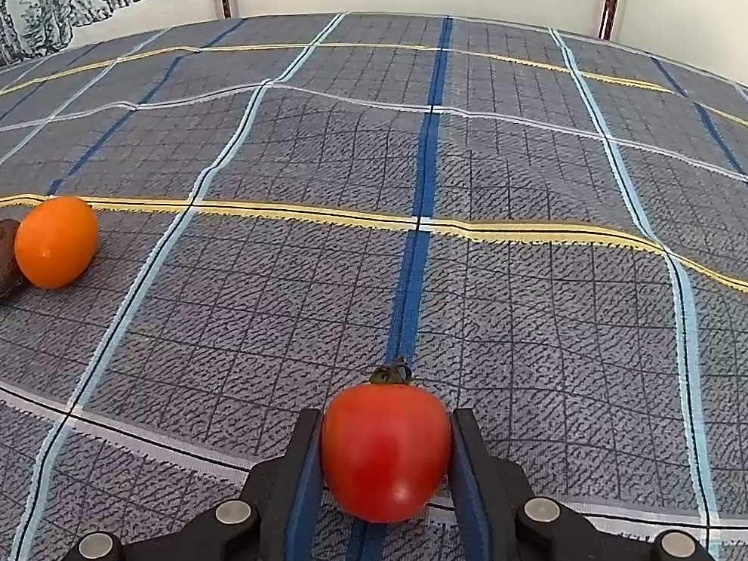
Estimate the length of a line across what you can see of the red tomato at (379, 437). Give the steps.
Physical size ≈ 3.4 cm
Endpoints: (347, 387), (424, 507)
Size in pixels = √((424 - 347)² + (507 - 387)²) = 143 px
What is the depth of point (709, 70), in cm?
42.7
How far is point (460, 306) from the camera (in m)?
0.16
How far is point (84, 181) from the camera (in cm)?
21.5
